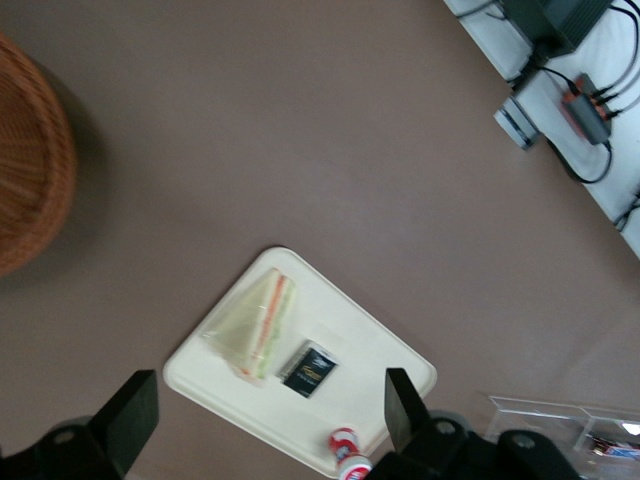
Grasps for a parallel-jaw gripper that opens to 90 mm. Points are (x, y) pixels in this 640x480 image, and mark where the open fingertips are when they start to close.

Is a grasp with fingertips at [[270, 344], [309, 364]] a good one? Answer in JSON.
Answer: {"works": false, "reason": "finger_hits_object"}

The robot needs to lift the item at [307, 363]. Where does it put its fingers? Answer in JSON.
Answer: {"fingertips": [[288, 352], [330, 381]]}

